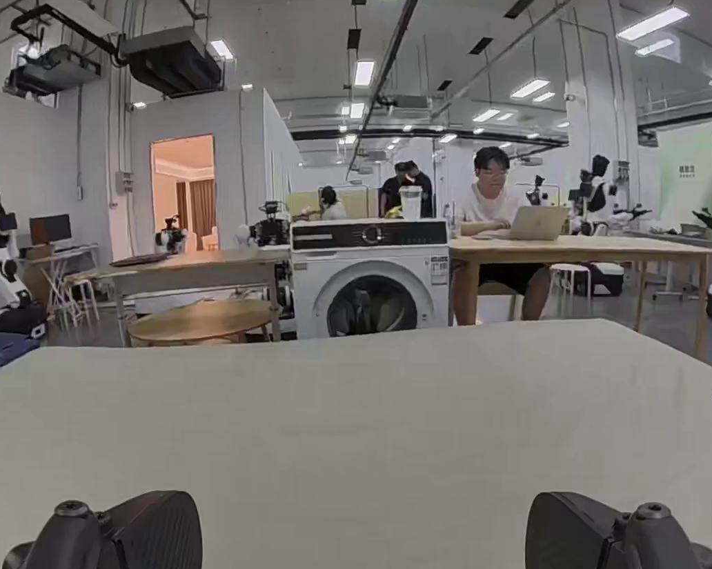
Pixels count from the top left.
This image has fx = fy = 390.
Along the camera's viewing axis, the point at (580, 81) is 5460 millimeters out.
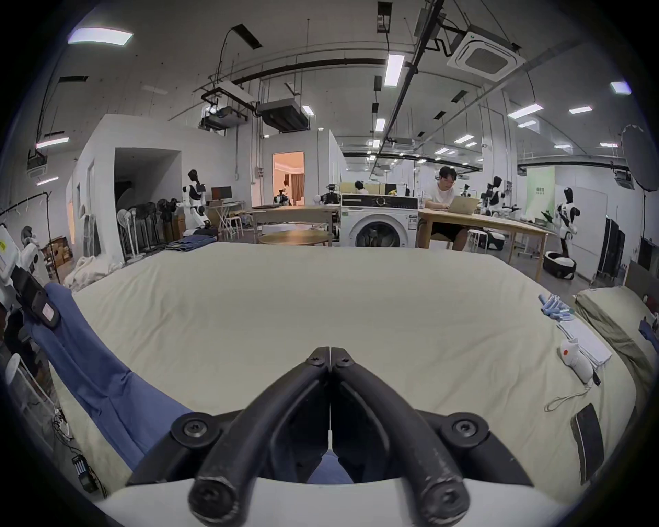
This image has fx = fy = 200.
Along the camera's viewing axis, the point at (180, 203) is 2984 millimeters out.
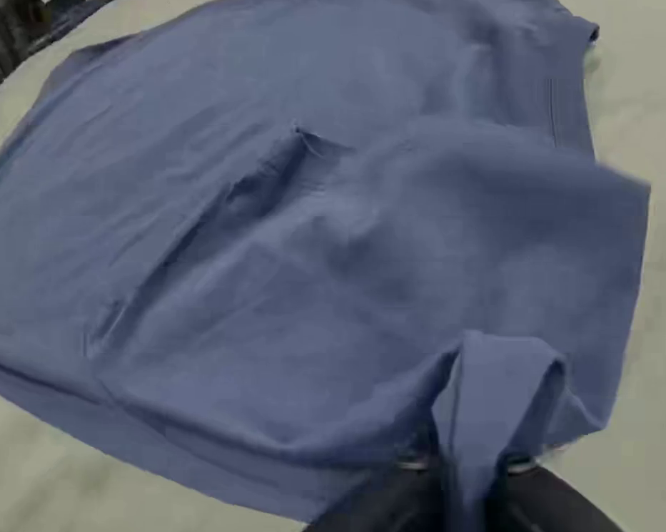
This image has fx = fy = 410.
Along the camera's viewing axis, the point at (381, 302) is 190 millimeters out.
